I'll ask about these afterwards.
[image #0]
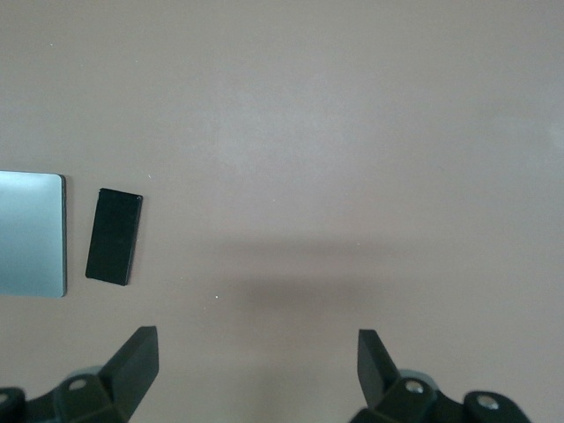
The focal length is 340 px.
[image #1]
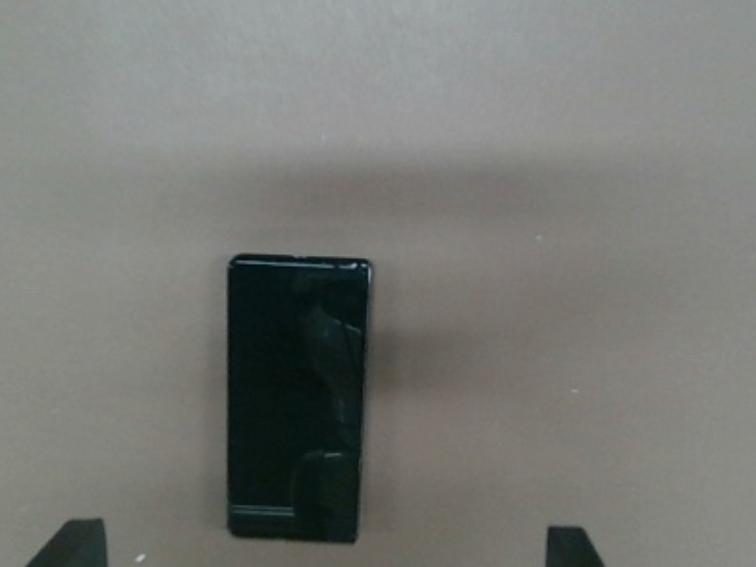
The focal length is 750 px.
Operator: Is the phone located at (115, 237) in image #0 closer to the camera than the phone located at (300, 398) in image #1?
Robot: no
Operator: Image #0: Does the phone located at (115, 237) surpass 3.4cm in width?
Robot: yes
